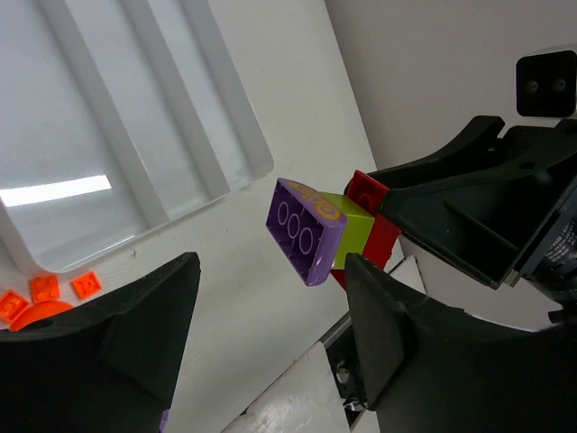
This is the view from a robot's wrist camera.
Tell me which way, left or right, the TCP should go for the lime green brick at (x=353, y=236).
It's right for the lime green brick at (x=353, y=236).
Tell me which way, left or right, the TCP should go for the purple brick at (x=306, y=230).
It's right for the purple brick at (x=306, y=230).
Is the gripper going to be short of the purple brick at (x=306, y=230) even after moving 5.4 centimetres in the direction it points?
nope
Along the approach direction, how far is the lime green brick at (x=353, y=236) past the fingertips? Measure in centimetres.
About 2.5 centimetres along the axis.
